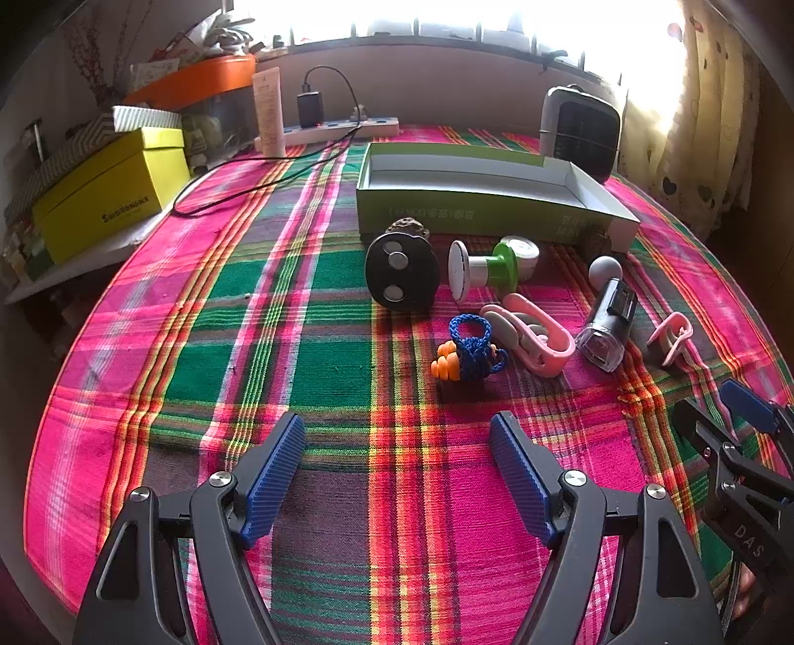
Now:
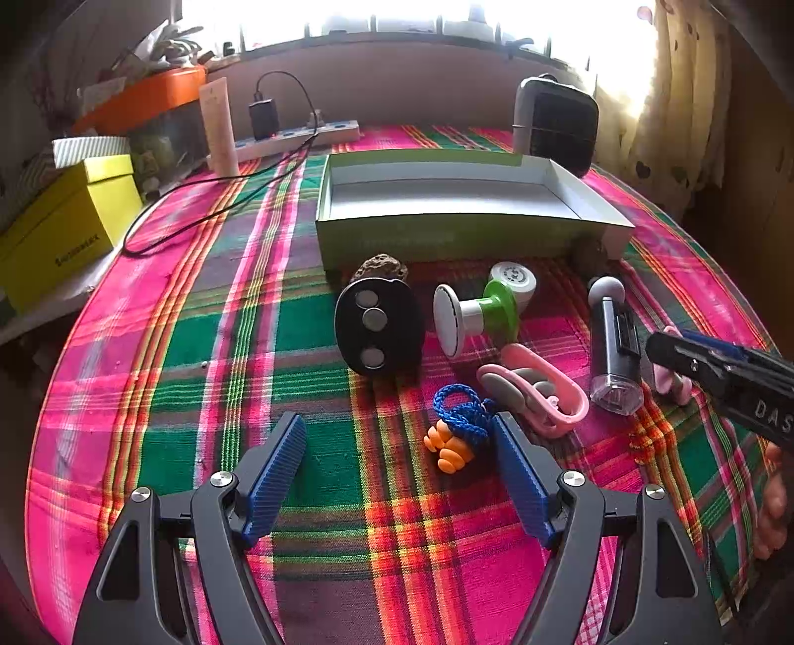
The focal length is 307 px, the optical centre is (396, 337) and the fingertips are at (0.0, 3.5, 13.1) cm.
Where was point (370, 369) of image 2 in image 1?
[391, 302]
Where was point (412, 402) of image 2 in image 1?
[422, 332]
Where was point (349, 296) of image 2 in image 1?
[378, 245]
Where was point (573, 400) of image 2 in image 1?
[561, 340]
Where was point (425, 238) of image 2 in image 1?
[448, 213]
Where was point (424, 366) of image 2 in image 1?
[435, 308]
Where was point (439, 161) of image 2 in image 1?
[469, 156]
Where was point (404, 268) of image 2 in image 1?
[427, 231]
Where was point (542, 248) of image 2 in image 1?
[553, 235]
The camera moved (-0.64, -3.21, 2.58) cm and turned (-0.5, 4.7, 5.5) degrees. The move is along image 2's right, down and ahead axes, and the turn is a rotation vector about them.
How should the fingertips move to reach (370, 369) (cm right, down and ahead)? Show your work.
Same point in image 1: (391, 302)
Lens distortion: small
Corrected for the turn = (391, 302) rotated by (0.5, -4.7, -5.5) degrees = (362, 301)
Parallax in y = 301 - 369 = -68 px
Pixels from centre = 301 - 337 = -36 px
Depth = (focal length · move down - pixels from centre · move ahead) / parallax = (307 · (-3.21) - (-36) · 2.58) / (-68) = (-985.47 - (-92.88)) / (-68) = -892.59 / (-68) = 13.1 cm
Right of the camera = (x - centre x) · depth / focal length = (370 - 396) · 13.1 / 307 = -1.1 cm
Down from the camera = (y - centre y) · depth / focal length = (369 - 337) · 13.1 / 307 = 1.4 cm
Offset = (right, down, depth) - fingertips = (-1.1, 1.4, 13.1) - (0.0, 3.5, 13.1) = (-1.1, -2.1, 0.0) cm
Would closing now pinch that exact spot? no
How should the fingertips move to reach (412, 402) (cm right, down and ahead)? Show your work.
Same point in image 1: (422, 332)
Lens distortion: small
Corrected for the turn = (422, 332) rotated by (0.5, -4.7, -5.5) degrees = (396, 328)
Parallax in y = 328 - 402 = -74 px
Pixels from centre = 328 - 337 = -9 px
Depth = (focal length · move down - pixels from centre · move ahead) / parallax = (307 · (-3.21) - (-9) · 2.58) / (-74) = (-985.47 - (-23.22)) / (-74) = -962.25 / (-74) = 13.0 cm
Right of the camera = (x - centre x) · depth / focal length = (412 - 396) · 13.0 / 307 = 0.7 cm
Down from the camera = (y - centre y) · depth / focal length = (402 - 337) · 13.0 / 307 = 2.8 cm
Offset = (right, down, depth) - fingertips = (0.7, 2.8, 13.0) - (0.0, 3.5, 13.1) = (0.7, -0.7, -0.1) cm
Would closing now pinch that exact spot? yes
